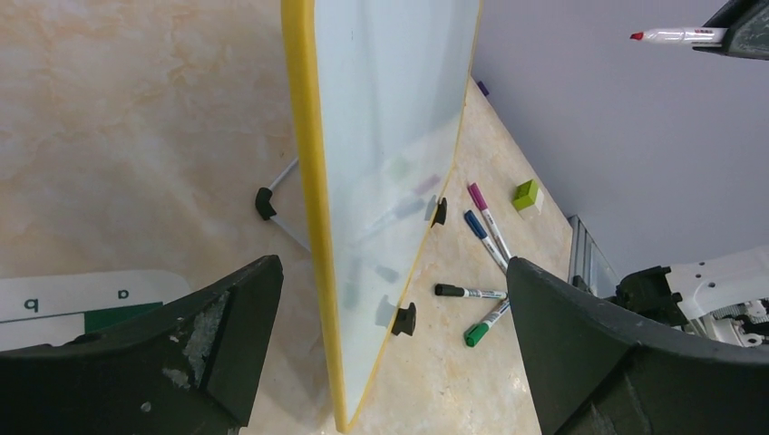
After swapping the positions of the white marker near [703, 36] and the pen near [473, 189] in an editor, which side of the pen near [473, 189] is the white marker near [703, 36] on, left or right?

left

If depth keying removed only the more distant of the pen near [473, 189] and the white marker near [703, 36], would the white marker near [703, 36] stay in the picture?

yes

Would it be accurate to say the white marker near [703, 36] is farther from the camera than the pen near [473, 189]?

no

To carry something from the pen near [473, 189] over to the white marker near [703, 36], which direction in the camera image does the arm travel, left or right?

right

